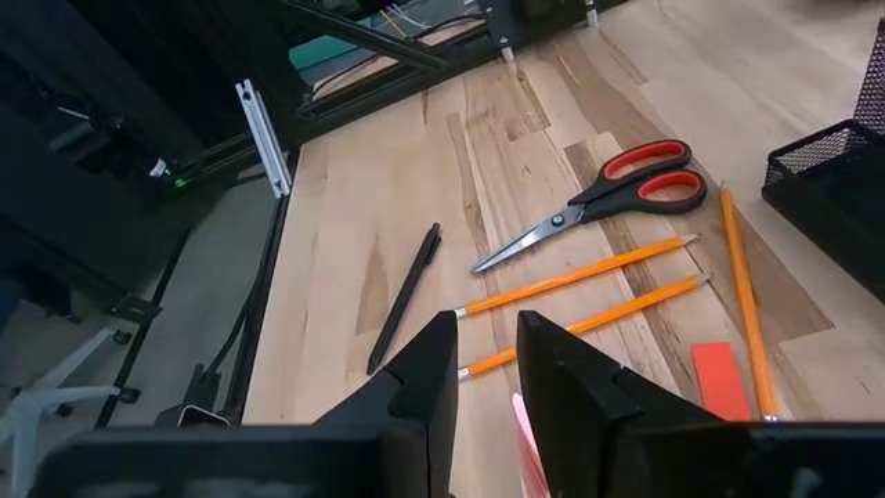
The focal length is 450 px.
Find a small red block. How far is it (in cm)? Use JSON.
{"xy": [719, 374], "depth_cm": 24.3}
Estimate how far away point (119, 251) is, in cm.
219.7
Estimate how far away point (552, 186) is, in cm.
39.2
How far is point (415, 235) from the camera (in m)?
0.419
